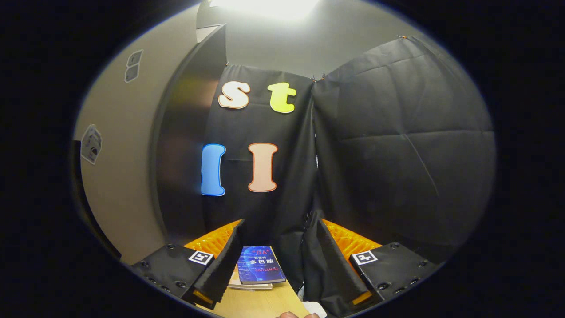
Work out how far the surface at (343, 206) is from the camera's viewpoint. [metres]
Looks like 0.59 m.
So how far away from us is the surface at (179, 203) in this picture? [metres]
Depth: 0.29 m.
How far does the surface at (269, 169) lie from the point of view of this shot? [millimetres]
It's about 831 mm away.
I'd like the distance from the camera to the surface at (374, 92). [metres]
0.41 m.
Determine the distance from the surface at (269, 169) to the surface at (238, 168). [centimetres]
approx 18 cm
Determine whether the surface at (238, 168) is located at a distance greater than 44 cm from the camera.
yes
